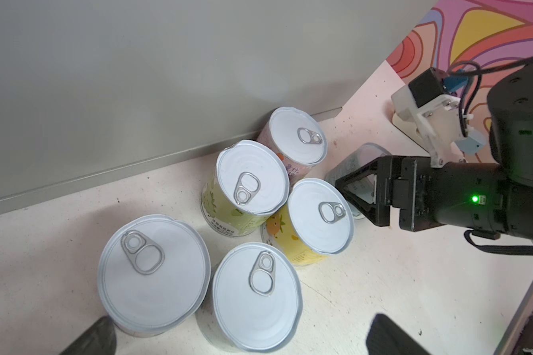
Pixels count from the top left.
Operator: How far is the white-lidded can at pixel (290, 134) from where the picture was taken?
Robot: approximately 29.8 cm
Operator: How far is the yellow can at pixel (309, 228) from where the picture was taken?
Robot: approximately 24.9 cm
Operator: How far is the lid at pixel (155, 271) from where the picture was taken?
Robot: approximately 18.5 cm
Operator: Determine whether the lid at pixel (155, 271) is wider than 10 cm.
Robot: no
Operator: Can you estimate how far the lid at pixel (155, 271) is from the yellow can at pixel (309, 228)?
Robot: approximately 13.9 cm
